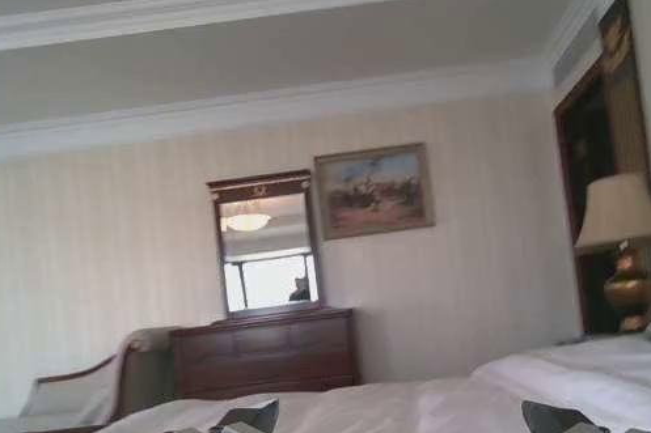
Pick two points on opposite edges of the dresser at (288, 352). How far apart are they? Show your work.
Actual size ~ 111.3 cm
Endpoints: (174, 367), (353, 345)
Size in the image = sqrt((353 - 174)**2 + (367 - 345)**2) = 180 px
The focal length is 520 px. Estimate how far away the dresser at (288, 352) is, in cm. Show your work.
Depth = focal length * actual size / size in the image = 520 * 111.3 / 180 = 321.5 cm
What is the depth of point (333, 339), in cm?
313.8
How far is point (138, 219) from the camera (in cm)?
361.9
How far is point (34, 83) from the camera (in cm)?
306.6
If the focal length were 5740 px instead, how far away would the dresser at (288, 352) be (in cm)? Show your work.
Depth = focal length * actual size / size in the image = 5740 * 111.3 / 180 = 3549.2 cm
